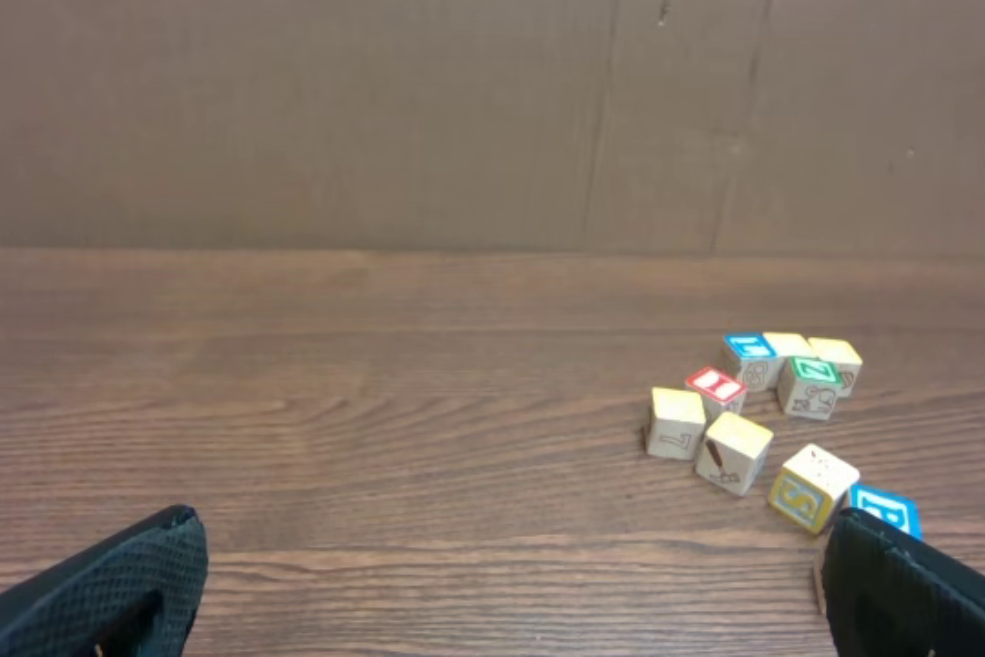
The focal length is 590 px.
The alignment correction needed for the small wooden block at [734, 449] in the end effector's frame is 125 mm right and 131 mm down.
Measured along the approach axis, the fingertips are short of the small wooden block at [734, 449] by 194 mm.
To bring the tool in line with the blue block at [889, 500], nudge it right.
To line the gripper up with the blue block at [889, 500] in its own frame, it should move 194 mm right and 137 mm down.
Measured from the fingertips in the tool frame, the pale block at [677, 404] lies 102 mm right, 125 mm down and 231 mm forward.
